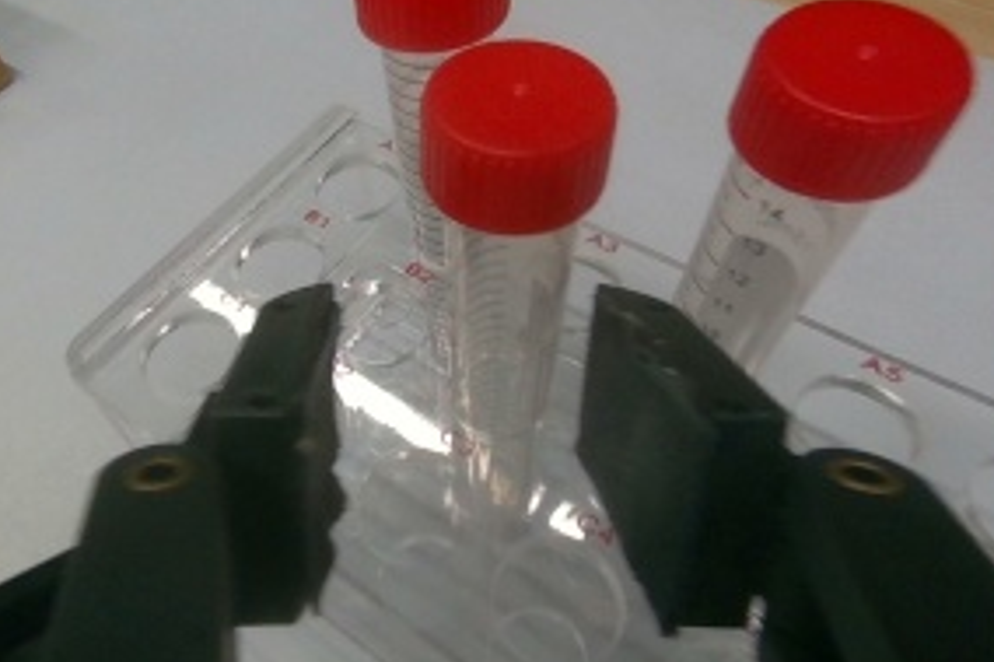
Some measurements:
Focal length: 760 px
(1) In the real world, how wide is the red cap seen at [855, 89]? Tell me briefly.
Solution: Around 19 millimetres, I'd say.
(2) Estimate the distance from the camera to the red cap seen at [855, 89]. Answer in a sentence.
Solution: It's 73 millimetres away.
